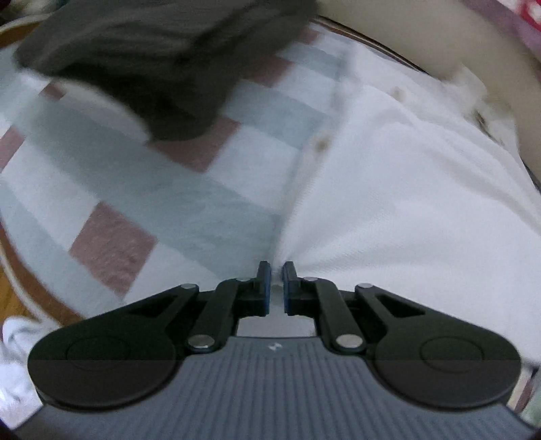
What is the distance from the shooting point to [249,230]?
0.216 meters

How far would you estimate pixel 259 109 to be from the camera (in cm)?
26.2

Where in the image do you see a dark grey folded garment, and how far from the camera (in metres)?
(135, 50), 0.129 metres

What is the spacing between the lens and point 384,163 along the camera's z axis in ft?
0.758

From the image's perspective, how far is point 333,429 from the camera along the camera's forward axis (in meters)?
0.034

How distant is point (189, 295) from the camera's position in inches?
3.52

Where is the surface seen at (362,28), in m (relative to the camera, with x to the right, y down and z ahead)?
(0.170, -0.354, 0.356)

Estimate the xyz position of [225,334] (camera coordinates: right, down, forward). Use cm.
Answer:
(-1.4, 3.5, 6.8)

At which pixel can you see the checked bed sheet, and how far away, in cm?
(135, 189), 20.8 cm

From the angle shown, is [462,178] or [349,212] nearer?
[349,212]

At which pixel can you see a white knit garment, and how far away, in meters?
(405,202), 0.225 meters

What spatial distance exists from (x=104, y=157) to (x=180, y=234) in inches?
4.76

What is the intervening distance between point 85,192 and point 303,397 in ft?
0.819

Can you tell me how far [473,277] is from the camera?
0.217 metres

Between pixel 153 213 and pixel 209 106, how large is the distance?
10.3 cm

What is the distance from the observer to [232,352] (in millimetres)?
60

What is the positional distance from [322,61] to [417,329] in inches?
14.63

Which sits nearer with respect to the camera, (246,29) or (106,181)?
(246,29)

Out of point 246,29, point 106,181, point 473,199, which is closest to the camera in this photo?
point 246,29

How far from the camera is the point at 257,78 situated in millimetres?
280
